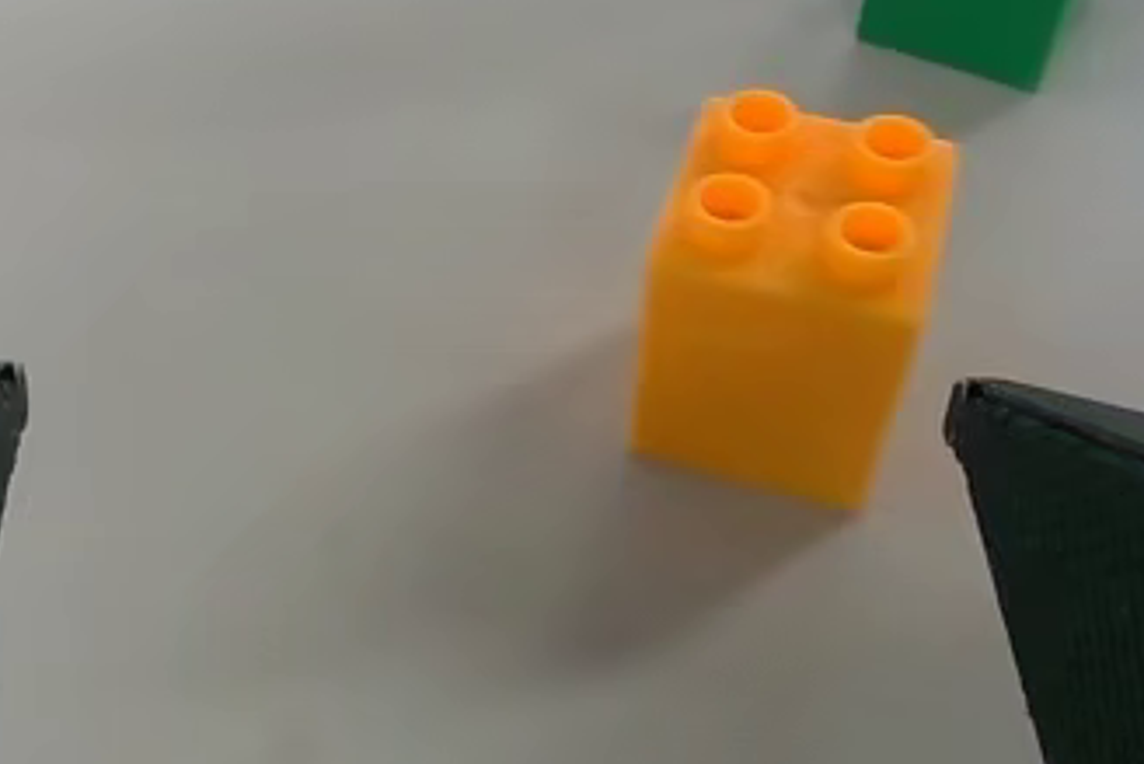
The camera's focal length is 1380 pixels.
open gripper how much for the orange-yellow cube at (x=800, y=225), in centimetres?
3.0 centimetres
